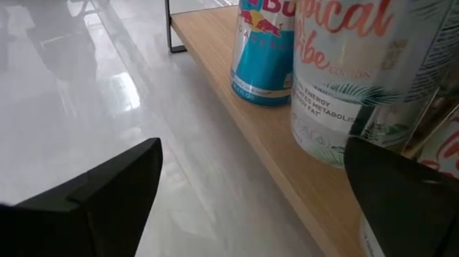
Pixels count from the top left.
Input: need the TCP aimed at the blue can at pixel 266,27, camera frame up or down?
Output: Up
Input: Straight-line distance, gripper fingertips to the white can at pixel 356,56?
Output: 5.1 cm
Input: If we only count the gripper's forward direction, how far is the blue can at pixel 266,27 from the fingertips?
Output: 6.4 cm
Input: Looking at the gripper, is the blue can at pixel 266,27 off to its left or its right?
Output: Right
